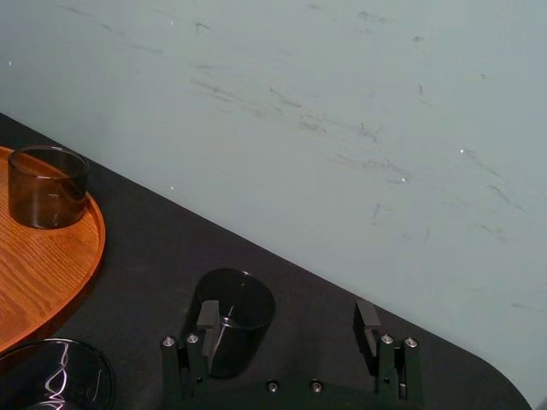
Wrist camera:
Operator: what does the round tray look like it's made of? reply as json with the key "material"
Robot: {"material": "wood"}
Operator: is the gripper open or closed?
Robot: the gripper is open, with its two fingers spread apart.
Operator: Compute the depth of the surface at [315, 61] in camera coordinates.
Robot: About 0.368m.
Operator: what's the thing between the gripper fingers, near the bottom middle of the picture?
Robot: a dark, see-through cup
